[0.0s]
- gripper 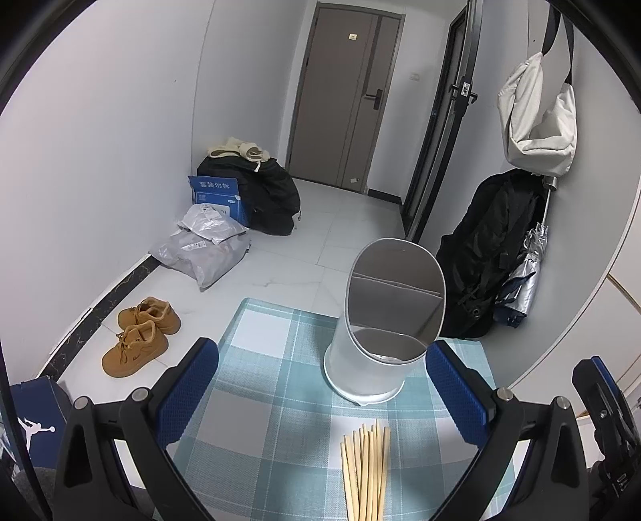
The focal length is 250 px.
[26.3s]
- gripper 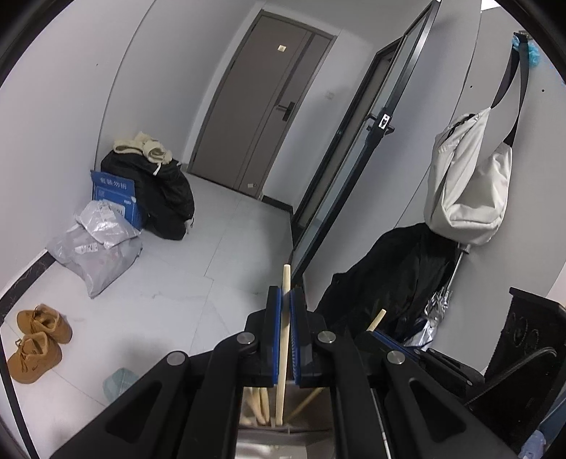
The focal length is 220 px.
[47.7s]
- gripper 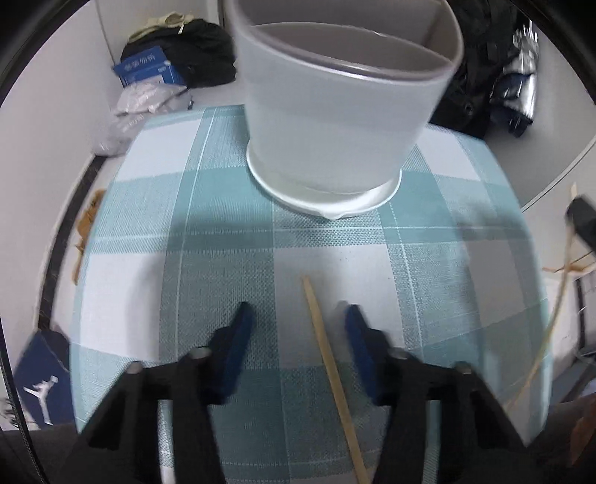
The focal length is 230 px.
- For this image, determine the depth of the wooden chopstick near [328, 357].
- approximately 11.8 centimetres
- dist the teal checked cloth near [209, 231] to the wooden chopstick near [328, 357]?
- approximately 10.8 centimetres
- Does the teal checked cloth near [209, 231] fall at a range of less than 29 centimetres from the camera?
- yes
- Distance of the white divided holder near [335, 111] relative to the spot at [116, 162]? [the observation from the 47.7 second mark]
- approximately 106.3 centimetres
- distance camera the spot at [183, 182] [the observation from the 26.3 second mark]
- approximately 106.8 centimetres
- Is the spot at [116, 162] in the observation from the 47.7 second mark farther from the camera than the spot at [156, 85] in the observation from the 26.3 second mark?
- no
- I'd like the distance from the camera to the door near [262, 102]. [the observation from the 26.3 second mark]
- approximately 196.5 centimetres
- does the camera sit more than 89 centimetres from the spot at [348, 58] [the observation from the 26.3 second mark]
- yes
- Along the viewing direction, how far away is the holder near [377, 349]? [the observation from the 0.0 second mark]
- approximately 23.5 centimetres
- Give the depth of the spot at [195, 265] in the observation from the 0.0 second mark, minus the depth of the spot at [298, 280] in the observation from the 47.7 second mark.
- 77.0 centimetres
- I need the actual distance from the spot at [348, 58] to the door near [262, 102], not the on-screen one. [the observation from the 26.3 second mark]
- approximately 103.4 centimetres
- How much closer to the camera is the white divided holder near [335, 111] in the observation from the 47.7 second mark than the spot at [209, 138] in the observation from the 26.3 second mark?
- 203.5 centimetres
